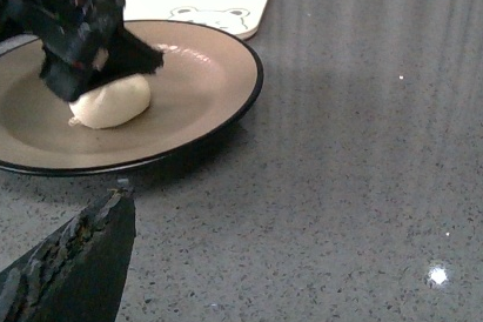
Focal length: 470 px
Q1. right of the claw: the taupe plate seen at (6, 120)?
a) No
b) Yes
A1. a) No

Q2. How far ahead of the fingertips, in the direction they point, is the taupe plate?
a) 9.5cm
b) 19.8cm
A2. b) 19.8cm

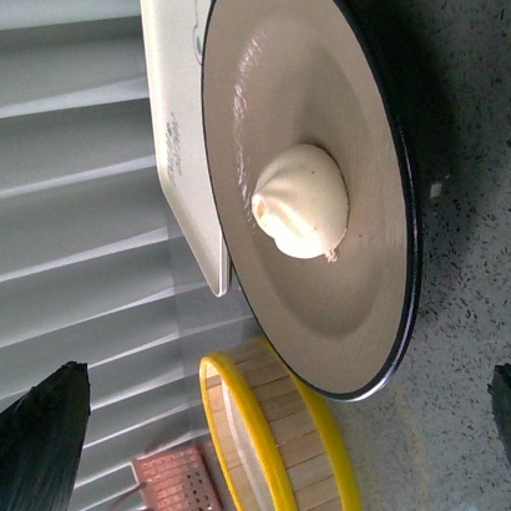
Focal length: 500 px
Q3. right of the claw: the yellow-rimmed steamer basket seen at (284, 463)?
a) No
b) Yes
A3. b) Yes

Q4. How far ahead of the fingertips, in the direction they point, is the taupe plate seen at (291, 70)?
a) 20.0cm
b) 3.3cm
c) 6.0cm
d) 10.9cm
A4. a) 20.0cm

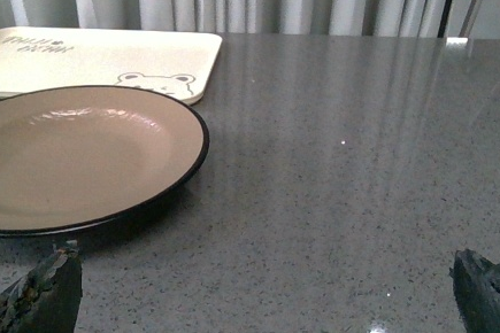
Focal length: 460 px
Q5. right of the claw: the taupe plate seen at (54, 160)?
a) No
b) Yes
A5. a) No

Q6. How far ahead of the fingertips, in the direction they point, is the taupe plate?
a) 15.7cm
b) 26.1cm
A6. b) 26.1cm

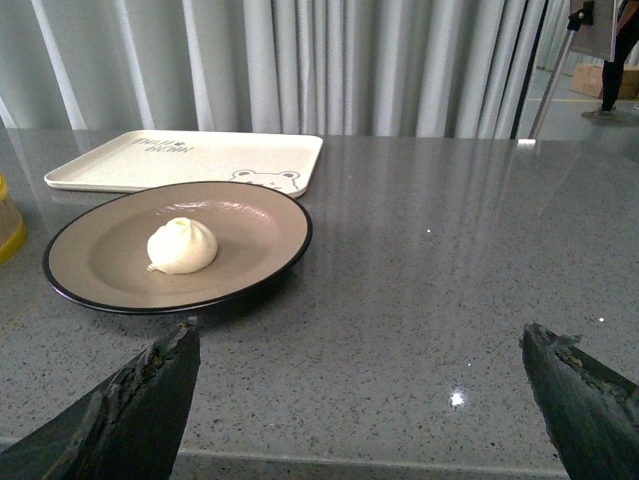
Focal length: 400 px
Q7. right of the claw: the taupe plate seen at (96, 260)?
a) Yes
b) No
A7. b) No

Q8. How far ahead of the fingertips, in the direction they point, is the taupe plate?
a) 36.2cm
b) 63.0cm
c) 20.8cm
A8. c) 20.8cm

